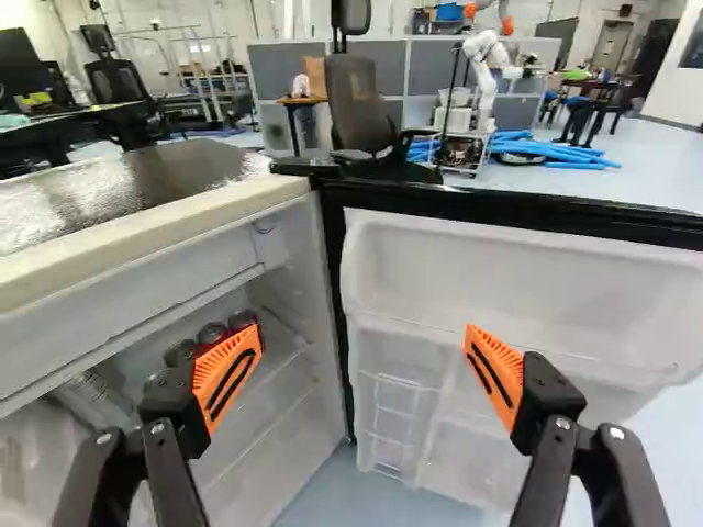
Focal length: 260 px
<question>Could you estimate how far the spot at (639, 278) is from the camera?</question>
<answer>269 millimetres</answer>
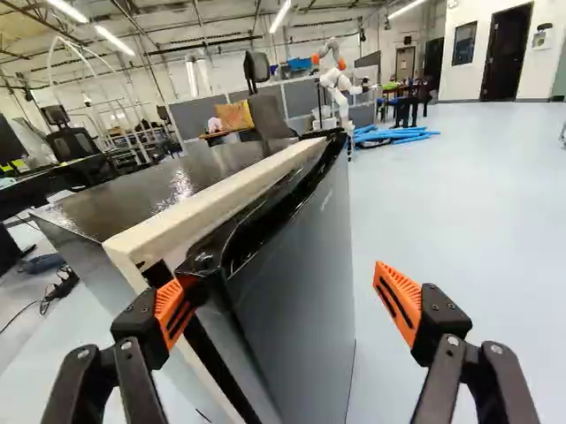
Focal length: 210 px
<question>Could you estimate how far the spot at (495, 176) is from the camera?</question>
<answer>1902 millimetres</answer>
